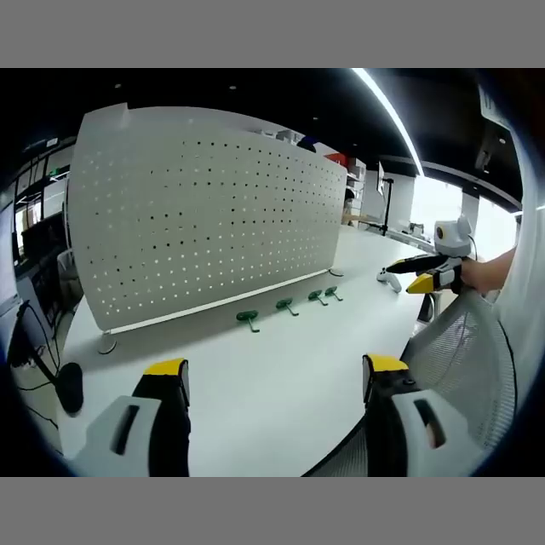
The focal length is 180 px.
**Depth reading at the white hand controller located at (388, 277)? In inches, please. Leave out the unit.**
21.7

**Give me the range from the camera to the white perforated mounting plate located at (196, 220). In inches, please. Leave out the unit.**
11.5

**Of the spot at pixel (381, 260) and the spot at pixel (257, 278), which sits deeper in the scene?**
spot at pixel (381, 260)

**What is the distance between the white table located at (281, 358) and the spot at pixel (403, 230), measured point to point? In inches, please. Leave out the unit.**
158.4

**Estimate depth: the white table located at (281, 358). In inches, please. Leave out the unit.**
10.8

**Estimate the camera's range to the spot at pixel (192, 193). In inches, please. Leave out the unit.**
10.5

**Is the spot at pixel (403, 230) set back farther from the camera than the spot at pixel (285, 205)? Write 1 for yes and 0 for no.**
1

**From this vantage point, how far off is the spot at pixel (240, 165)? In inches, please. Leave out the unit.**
11.7

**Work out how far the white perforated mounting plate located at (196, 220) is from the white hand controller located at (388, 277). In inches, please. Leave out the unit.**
24.2

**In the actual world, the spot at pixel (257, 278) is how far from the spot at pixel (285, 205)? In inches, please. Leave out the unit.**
7.5

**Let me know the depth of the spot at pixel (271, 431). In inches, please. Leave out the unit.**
6.2

